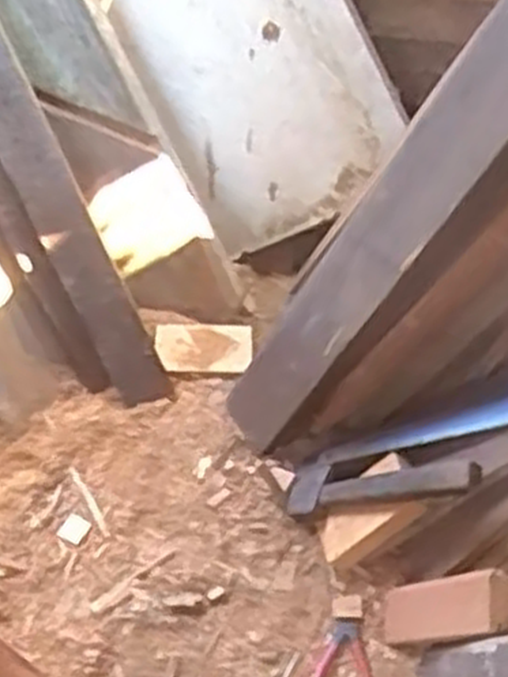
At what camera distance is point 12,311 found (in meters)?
1.524

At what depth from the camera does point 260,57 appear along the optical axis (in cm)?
151.4

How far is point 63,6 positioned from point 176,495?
2.398ft

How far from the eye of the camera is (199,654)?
1.317m

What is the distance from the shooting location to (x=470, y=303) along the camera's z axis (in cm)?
131.6

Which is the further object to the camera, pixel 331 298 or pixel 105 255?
pixel 105 255

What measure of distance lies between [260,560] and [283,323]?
0.346m

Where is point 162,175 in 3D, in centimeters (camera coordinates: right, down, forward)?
(-14.1, -25.0, 151.4)

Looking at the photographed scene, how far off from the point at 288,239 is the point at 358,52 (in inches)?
13.67

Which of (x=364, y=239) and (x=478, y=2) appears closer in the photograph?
(x=364, y=239)

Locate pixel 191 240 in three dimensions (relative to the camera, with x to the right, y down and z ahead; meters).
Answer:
(-0.100, -0.156, 1.570)

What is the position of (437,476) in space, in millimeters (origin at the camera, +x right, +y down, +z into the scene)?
(237, 177, 1242)

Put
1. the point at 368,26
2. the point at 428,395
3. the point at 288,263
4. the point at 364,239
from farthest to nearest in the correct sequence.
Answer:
1. the point at 288,263
2. the point at 368,26
3. the point at 428,395
4. the point at 364,239

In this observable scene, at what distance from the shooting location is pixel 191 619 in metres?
1.347

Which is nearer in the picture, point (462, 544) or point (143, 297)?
point (462, 544)

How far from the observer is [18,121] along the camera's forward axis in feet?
4.645

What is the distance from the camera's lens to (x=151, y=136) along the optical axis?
1.490 metres

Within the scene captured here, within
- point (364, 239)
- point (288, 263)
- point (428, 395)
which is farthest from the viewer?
point (288, 263)

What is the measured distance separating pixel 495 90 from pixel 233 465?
66.3 cm

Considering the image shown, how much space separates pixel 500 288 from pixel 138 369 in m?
0.580

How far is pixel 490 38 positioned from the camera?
1.111 meters

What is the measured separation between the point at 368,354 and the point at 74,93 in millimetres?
582

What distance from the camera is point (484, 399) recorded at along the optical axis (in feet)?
4.320
